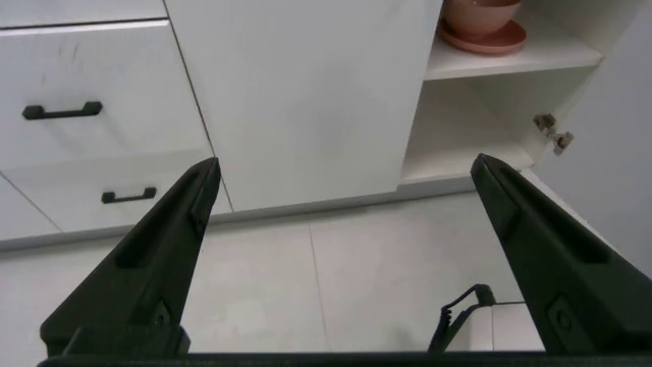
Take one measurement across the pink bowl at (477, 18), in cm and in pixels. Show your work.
True size ≈ 12.3 cm
Edge pixels: (444, 18), (510, 18)
Size in the image = 510 - 444 = 66 px
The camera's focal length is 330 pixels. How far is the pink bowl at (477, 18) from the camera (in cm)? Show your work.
Distance = focal length · true size / size in the image = 330 · 12.3 / 66 = 61.5 cm
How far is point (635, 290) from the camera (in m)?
0.07
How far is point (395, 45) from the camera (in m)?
0.52
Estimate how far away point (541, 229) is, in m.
0.09
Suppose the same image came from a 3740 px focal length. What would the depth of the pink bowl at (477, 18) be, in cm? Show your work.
Distance = focal length · true size / size in the image = 3740 · 12.3 / 66 = 697.0 cm
